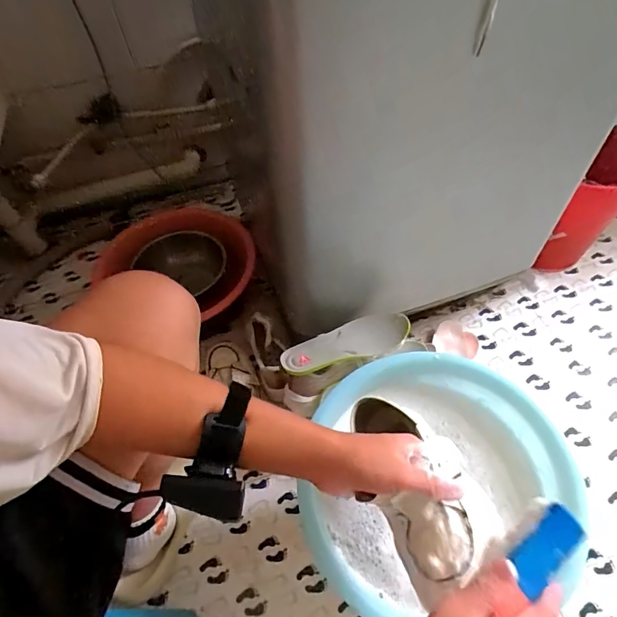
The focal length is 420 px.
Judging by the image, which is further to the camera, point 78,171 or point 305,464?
point 78,171

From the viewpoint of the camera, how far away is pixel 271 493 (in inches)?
30.16

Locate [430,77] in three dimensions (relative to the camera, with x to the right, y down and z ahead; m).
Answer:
(0.135, -0.255, 0.460)

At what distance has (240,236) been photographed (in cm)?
93.5

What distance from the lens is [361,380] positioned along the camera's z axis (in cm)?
61.1

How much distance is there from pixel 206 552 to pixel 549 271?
38.57 inches

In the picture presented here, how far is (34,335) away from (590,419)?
0.931 meters

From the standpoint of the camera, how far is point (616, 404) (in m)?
0.830

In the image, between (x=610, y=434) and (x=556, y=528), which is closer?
(x=556, y=528)

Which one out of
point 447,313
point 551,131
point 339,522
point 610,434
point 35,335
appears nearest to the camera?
point 35,335

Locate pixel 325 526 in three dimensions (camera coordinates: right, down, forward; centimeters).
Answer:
(2.3, 28.6, 54.6)

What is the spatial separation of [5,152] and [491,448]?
3.722 feet

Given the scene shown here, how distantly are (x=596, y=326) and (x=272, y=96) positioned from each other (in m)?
0.886

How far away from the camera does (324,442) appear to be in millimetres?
368

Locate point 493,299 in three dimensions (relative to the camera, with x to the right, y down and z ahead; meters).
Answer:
(0.446, -0.021, 1.002)

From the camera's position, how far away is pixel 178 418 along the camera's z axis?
0.349 meters

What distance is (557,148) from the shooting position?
25.45 inches

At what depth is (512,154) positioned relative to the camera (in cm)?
64.4

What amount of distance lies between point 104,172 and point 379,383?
0.843m

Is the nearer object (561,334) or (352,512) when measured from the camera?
(352,512)

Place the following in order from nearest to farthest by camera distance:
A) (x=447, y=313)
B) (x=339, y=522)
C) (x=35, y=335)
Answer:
(x=35, y=335) → (x=339, y=522) → (x=447, y=313)

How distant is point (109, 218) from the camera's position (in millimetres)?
1103

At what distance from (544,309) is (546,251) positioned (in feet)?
0.452
